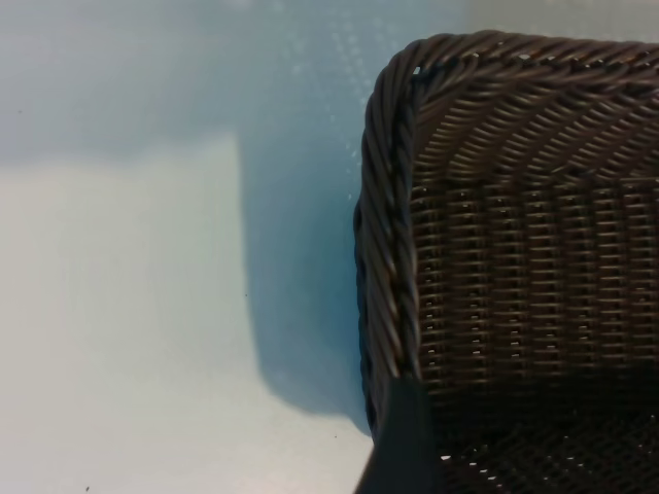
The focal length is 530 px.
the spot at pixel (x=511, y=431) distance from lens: 231 mm
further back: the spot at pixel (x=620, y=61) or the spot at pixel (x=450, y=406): The spot at pixel (x=450, y=406)
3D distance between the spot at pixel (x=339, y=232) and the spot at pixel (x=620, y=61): 119 mm
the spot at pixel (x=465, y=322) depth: 227 mm
